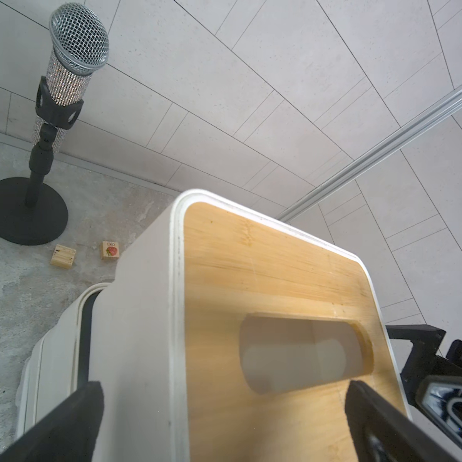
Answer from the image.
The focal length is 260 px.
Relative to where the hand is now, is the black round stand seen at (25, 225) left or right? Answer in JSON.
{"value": "left"}

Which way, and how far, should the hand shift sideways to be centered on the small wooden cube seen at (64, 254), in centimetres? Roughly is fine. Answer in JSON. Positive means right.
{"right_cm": -26}

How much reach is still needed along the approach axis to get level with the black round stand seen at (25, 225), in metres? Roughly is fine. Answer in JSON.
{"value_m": 0.31}

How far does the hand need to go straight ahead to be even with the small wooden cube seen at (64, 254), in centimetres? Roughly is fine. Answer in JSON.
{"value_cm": 30}

